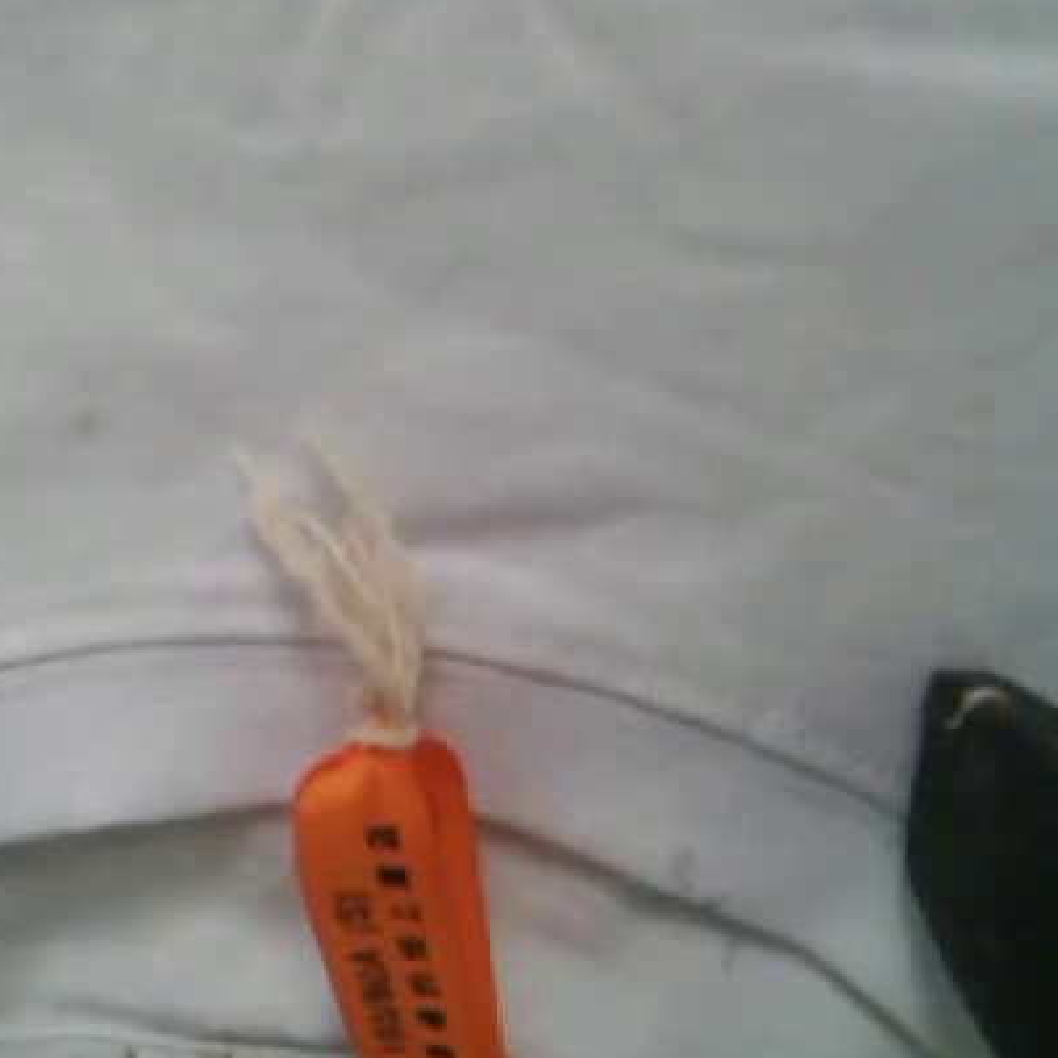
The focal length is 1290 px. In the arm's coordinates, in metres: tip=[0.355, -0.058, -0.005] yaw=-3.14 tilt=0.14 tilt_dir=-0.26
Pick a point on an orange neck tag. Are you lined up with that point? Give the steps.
Orange neck tag: at (401, 919)
Spot straight below the gripper: (418, 763)
Offset right in the picture ≈ -0.001 m
Offset up in the picture ≈ -0.014 m
Picture right, in the arm's axes = (cos(yaw), sin(yaw)) = (cos(-3.14), sin(-3.14)) = (-1.000, -0.002)
Picture up, in the arm's axes = (-sin(yaw), cos(yaw)) = (0.002, -1.000)
Move = offset right * picture right + offset up * picture up = -0.001 * (-1.000, -0.002) + (-0.014) * (0.002, -1.000) = (0.001, 0.014) m
New position = tip + move = (0.355, -0.058) + (0.001, 0.014) = (0.356, -0.044) m
Length of the move = sqrt(0.001^2 + 0.014^2) = 0.014 m
Lined up (within 0.02 m)? 0.014 < 0.02, so yes
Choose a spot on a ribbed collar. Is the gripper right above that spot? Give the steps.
Ribbed collar: at (93, 727)
Spot straight below the gripper: (418, 763)
Offset right in the picture ≈ -0.036 m
Offset up in the picture ≈ -0.006 m, ignoring height (the point only appears above the landing spot because of the viewpoint)
Picture right, in the arm's axes = (cos(yaw), sin(yaw)) = (cos(-3.14), sin(-3.14)) = (-1.000, -0.002)
Picture up, in the arm's axes = (-sin(yaw), cos(yaw)) = (0.002, -1.000)
Move = offset right * picture right + offset up * picture up = -0.036 * (-1.000, -0.002) + (-0.006) * (0.002, -1.000) = (0.036, 0.006) m
New position = tip + move = (0.355, -0.058) + (0.036, 0.006) = (0.391, -0.052) m
Length of the move = sqrt(0.036^2 + 0.006^2) = 0.036 m
Lined up (within 0.02 m)? 0.036 >= 0.02, so no
